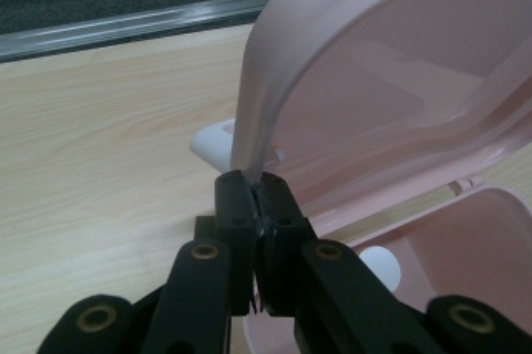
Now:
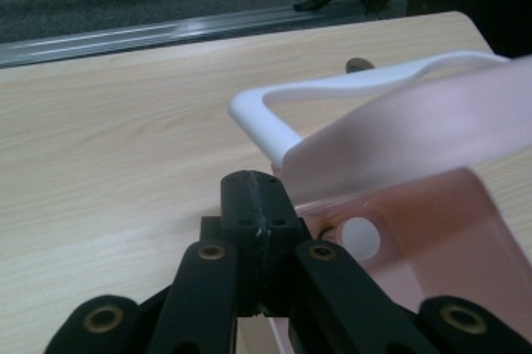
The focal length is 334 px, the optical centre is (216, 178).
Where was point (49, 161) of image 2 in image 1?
[25, 171]
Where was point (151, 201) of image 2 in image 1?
[137, 214]
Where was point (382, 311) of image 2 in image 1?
on the gripper
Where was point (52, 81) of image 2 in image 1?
[29, 81]
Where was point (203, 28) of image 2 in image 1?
[210, 13]
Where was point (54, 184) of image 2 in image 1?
[30, 197]
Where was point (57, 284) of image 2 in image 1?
[32, 309]
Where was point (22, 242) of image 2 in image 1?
out of view
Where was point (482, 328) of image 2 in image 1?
on the gripper
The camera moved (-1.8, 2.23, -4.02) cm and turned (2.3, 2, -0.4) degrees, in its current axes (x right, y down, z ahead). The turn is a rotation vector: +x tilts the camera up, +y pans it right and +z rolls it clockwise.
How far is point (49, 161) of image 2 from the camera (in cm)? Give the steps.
In image 1: (25, 171)
Lens distortion: small
Corrected for the turn = (25, 171) rotated by (-2.3, -2, 0.4) degrees = (9, 183)
Parallax in x = 9 - 49 = -40 px
Pixels from centre = 9 - 216 = -207 px
Depth = (focal length * move right - pixels from centre * move ahead) / parallax = (334 * (-1.8) - (-207) * (-4.02)) / (-40) = (-601.2 - 832.14) / (-40) = -1433.34 / (-40) = 35.8 cm
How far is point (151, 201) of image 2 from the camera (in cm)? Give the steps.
In image 1: (137, 214)
Lens distortion: small
Corrected for the turn = (137, 214) rotated by (-2.3, -2, 0.4) degrees = (124, 227)
Parallax in x = 124 - 151 = -27 px
Pixels from centre = 124 - 216 = -92 px
Depth = (focal length * move right - pixels from centre * move ahead) / parallax = (334 * (-1.8) - (-92) * (-4.02)) / (-27) = (-601.2 - 369.84) / (-27) = -971.04 / (-27) = 36.0 cm
